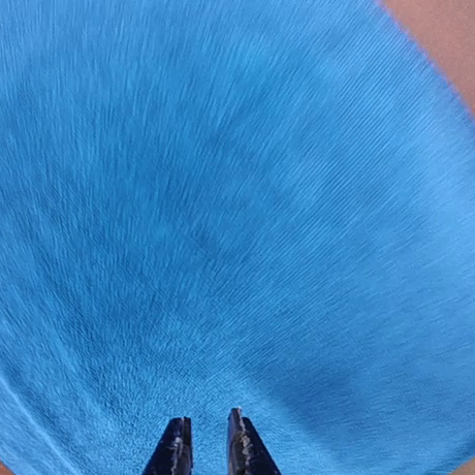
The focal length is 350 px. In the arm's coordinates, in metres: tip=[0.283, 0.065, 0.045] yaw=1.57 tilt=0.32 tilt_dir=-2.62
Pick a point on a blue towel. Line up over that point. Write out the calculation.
Blue towel: at (152, 211)
Where the gripper would land: (223, 383)
Offset right in the picture: about -0.022 m
Offset up in the picture: about 0.063 m
Picture right, in the arm's axes = (cos(yaw), sin(yaw)) = (cos(1.57), sin(1.57)) = (0.001, 1.000)
Picture up, in the arm's axes = (-sin(yaw), cos(yaw)) = (-1.000, 0.001)
Move = offset right * picture right + offset up * picture up = -0.022 * (0.001, 1.000) + 0.063 * (-1.000, 0.001) = (-0.063, -0.022) m
Target = tip + move = (0.283, 0.065) + (-0.063, -0.022) = (0.220, 0.043) m
Length of the move = sqrt((-0.063)^2 + (-0.022)^2) = 0.067 m
Lined up to begin with (within 0.02 m)? 0.067 >= 0.02, so no
